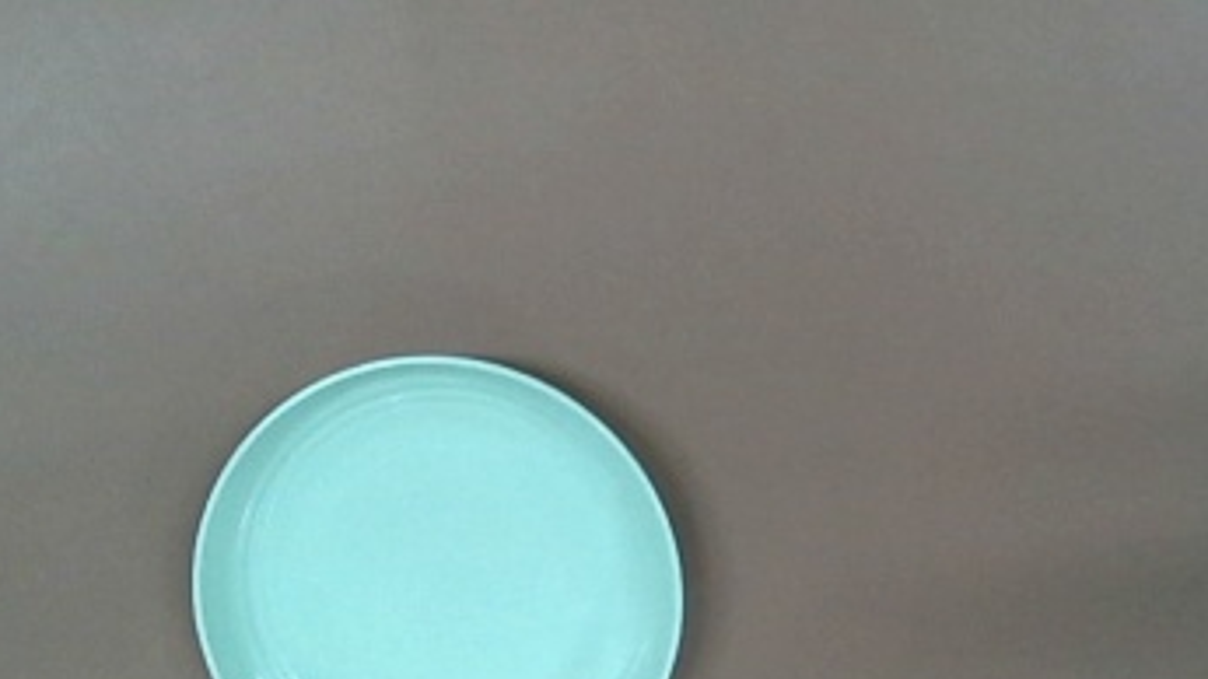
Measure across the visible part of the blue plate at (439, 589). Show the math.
Real size ≈ 19.9 cm
Opposite edges: (194, 591), (681, 591)
Size in the image = 681 − 194 = 487 px
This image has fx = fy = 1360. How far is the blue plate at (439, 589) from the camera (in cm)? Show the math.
Distance from the camera = focal length × real size ÷ size in the image = 1360 × 19.9 ÷ 487 = 55.6 cm
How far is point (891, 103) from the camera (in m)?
0.537
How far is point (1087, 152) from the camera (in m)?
0.539
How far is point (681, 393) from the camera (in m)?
0.557
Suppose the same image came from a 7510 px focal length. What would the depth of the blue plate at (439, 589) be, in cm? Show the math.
Distance from the camera = focal length × real size ÷ size in the image = 7510 × 19.9 ÷ 487 = 306.9 cm
